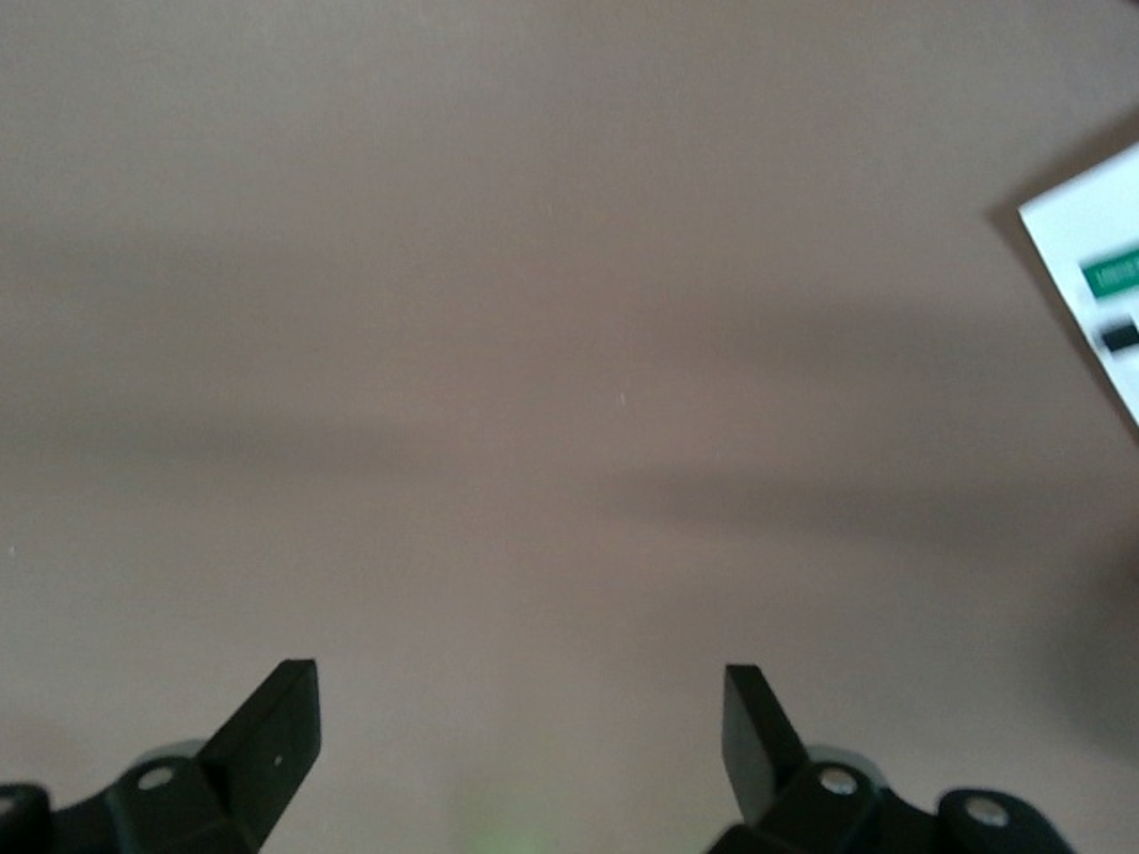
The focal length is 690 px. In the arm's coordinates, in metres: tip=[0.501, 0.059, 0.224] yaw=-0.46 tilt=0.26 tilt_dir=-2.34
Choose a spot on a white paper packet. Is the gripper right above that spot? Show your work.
White paper packet: at (1095, 294)
Going straight down, the gripper lands at: (582, 391)
Gap right in the picture ≈ 0.249 m
Gap up in the picture ≈ 0.056 m
Picture right, in the arm's axes = (cos(yaw), sin(yaw)) = (cos(-0.46), sin(-0.46)) = (0.896, -0.444)
Picture up, in the arm's axes = (-sin(yaw), cos(yaw)) = (0.444, 0.896)
Move = gap right × picture right + gap up × picture up = 0.249 × (0.896, -0.444) + 0.056 × (0.444, 0.896) = (0.248, -0.060) m
Target = tip + move = (0.501, 0.059) + (0.248, -0.060) = (0.749, -0.001) m
Length of the move = √(0.248² + (-0.060)²) = 0.255 m
Lined up (within 0.02 m)? 0.255 ≥ 0.02, so no
